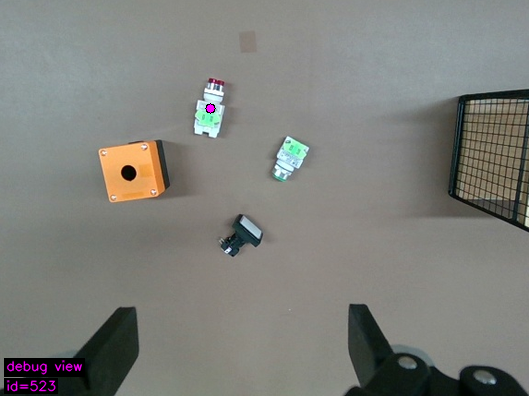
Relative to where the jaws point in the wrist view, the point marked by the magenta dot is 13.2 cm up.
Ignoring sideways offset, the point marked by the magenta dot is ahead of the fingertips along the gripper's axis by 36.4 cm.
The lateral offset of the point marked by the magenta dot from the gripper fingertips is 7.2 cm to the left.
